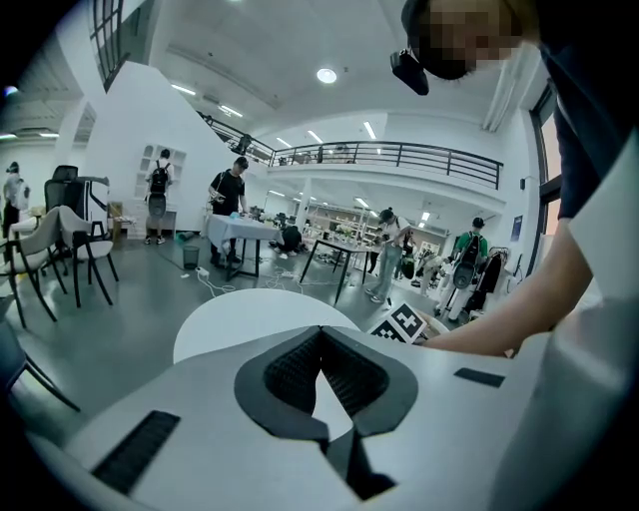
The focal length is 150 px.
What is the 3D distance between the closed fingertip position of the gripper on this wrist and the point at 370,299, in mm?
2990

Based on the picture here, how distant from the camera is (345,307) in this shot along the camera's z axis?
228.8 centimetres

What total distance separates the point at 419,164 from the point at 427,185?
3.254 feet

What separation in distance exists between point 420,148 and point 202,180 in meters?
6.790

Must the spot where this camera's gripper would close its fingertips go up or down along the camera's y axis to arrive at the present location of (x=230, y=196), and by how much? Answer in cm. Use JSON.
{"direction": "up", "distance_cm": 101.6}

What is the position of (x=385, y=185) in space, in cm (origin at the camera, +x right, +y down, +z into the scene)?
(199.9, -215.2, 421.4)

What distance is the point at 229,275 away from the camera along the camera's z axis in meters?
1.951

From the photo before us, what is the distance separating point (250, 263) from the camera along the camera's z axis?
2795 millimetres

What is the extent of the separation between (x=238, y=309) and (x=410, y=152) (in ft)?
20.026

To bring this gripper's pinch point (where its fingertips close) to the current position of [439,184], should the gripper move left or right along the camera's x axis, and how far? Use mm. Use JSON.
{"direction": "right", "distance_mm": 3338}

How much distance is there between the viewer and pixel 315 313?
59.3 centimetres

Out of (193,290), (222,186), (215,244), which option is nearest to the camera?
(193,290)

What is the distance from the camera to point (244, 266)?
254.3cm

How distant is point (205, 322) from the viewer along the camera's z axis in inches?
14.37

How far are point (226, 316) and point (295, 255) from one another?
158.32 inches

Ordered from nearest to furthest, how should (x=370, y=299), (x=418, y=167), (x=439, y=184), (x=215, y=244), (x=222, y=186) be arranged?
(x=215, y=244) < (x=222, y=186) < (x=370, y=299) < (x=439, y=184) < (x=418, y=167)

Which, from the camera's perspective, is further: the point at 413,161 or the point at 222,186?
the point at 413,161

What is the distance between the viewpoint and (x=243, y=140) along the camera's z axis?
17.995ft

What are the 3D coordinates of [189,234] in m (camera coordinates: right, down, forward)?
(-3.456, -0.550, 3.231)

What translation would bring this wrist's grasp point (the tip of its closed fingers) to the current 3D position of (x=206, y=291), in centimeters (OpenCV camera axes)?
(-140.1, 39.8, 145.0)

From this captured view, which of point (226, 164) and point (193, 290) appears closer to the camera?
point (193, 290)

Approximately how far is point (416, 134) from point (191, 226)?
308.64 inches

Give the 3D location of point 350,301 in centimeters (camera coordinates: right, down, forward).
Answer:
(52.1, 81.7, 253.3)

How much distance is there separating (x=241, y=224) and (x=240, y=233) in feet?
0.376

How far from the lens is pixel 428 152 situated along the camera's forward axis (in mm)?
3762

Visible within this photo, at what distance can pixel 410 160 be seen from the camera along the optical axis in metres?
4.104

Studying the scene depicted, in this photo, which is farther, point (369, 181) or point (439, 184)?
point (369, 181)
